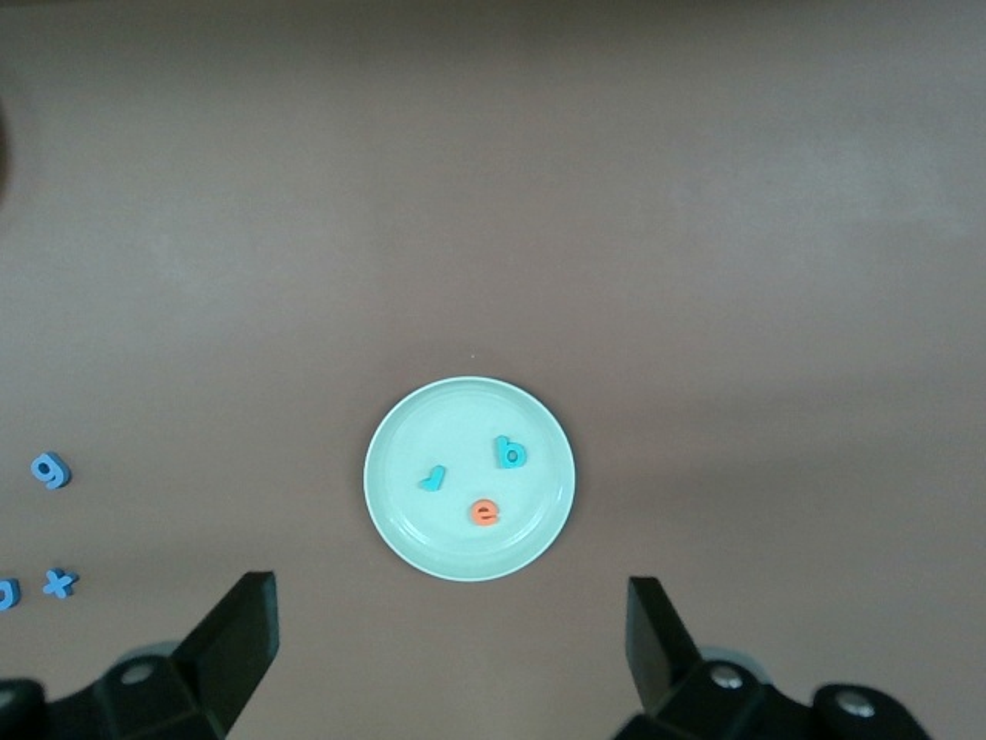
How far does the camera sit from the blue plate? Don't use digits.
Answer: five hundred eighty-one millimetres
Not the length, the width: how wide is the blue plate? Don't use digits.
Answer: one hundred ninety-seven millimetres
